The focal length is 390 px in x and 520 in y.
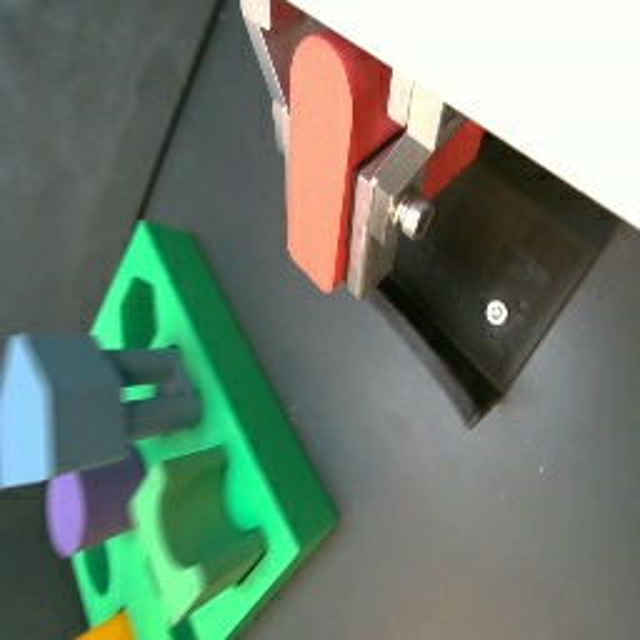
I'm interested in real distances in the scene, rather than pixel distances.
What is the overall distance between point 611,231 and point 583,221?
0.012 m

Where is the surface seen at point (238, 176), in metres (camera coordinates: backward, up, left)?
(-0.328, 0.092, 0.062)

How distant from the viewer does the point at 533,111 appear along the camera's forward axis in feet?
0.210

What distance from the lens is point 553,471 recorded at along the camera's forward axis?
20.3cm

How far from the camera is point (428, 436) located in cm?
23.8

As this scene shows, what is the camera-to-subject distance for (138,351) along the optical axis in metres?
0.262

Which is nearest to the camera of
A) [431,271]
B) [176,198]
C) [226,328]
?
[431,271]

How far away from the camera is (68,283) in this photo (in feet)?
1.330

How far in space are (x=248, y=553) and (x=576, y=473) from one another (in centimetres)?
18.0

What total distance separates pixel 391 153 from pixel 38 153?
37.9cm

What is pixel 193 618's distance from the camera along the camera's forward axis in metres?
0.275

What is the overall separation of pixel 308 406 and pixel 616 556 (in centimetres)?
18.3

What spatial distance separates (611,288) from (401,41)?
176mm

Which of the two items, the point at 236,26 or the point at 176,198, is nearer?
the point at 236,26

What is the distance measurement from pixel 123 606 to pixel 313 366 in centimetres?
22.0

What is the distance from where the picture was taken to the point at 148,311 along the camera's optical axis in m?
0.351

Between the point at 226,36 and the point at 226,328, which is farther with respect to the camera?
the point at 226,36

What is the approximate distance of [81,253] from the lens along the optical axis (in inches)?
15.60

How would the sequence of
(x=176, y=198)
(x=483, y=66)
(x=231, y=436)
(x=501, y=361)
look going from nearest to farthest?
(x=483, y=66) < (x=501, y=361) < (x=231, y=436) < (x=176, y=198)

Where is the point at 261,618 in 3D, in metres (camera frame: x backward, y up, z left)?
(-0.305, -0.174, 0.040)

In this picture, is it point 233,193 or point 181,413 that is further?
point 233,193

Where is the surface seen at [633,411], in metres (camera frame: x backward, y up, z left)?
(-0.186, -0.032, -0.154)

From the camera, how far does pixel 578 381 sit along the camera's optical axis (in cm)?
19.8
